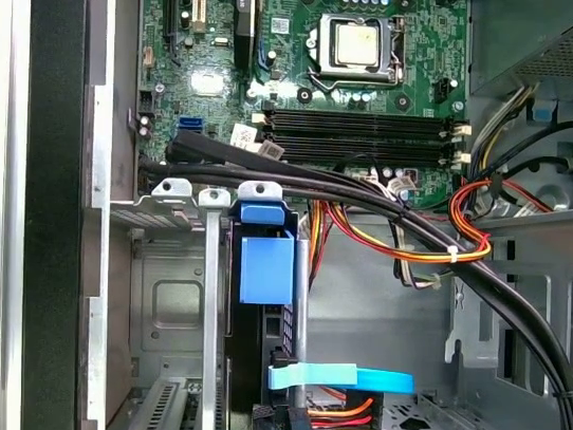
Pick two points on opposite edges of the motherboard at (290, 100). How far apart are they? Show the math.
Actual size ≈ 24.4 cm
Edges: (139, 97), (465, 104)
Size in the image = sqrt((465 - 139)^2 + (104 - 97)^2) = 326 px
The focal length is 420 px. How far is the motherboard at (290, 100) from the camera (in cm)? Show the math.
Distance from the camera = focal length * actual size / size in the image = 420 * 24.4 / 326 = 31.4 cm
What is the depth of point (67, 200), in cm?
14.2
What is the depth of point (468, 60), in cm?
32.3
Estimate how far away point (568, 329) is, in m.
0.218
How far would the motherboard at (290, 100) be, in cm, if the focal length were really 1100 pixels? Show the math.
Distance from the camera = focal length * actual size / size in the image = 1100 * 24.4 / 326 = 82.3 cm
